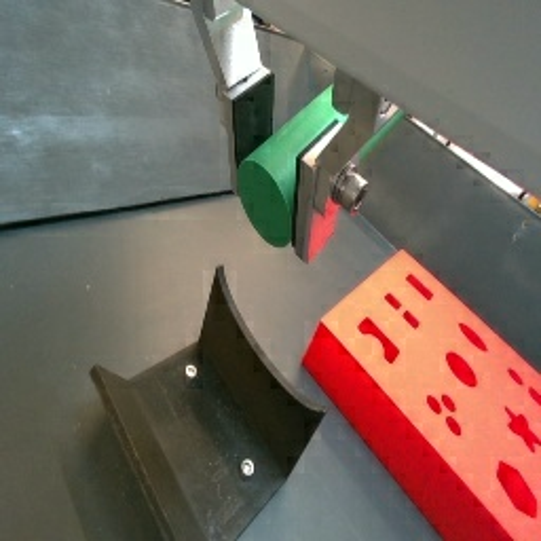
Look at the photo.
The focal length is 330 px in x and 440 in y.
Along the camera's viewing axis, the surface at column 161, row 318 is 31.5 centimeters out.
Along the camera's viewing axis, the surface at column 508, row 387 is 36.0 centimeters out.
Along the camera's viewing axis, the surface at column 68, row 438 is 22.5 centimeters out.
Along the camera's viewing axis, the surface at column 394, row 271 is 42.8 centimeters out.
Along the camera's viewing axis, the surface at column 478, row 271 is 51.5 centimeters out.
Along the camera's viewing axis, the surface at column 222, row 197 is 48.6 centimeters out.
